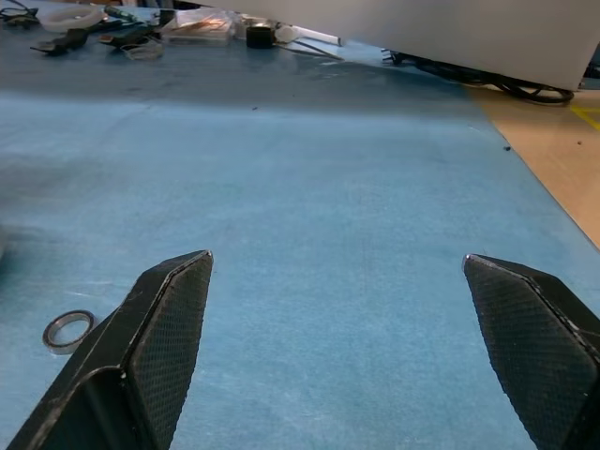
(1) Please tell me the depth of the spot at pixel (174,195) as seen from the camera. (Unit: cm)
Solution: 25.0 cm
(2) If I drew a straight line from the spot at pixel (543,282) to the spot at pixel (128,222), how long would it be (cm)?
Solution: 21.3 cm
(3) For this image, determine the depth of the spot at pixel (466,202). (Unit: cm)
Solution: 24.8 cm
(4) What's the depth of the spot at pixel (562,421) in this frame (cm)?
Solution: 6.5 cm
